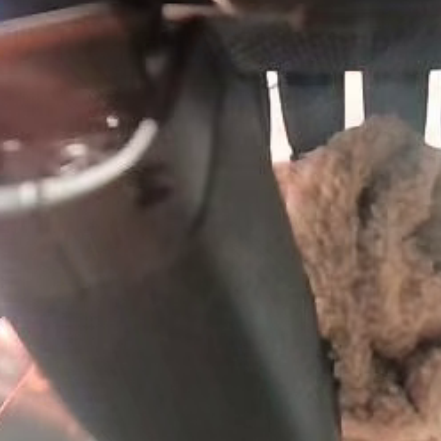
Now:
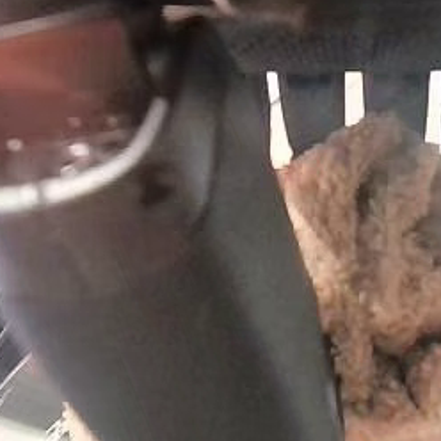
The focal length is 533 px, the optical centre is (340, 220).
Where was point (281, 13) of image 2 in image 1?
on the gripper
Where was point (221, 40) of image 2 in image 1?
on the gripper
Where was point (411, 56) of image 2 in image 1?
on the gripper
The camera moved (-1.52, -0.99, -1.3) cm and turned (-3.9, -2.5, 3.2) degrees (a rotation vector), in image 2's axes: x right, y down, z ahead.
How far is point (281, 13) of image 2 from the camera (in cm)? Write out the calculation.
In image 1: it moves with the camera, so can't triangulate
Estimated depth: about 6.1 cm
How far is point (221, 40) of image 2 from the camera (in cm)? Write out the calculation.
In image 1: it moves with the camera, so can't triangulate
Estimated depth: about 6.4 cm
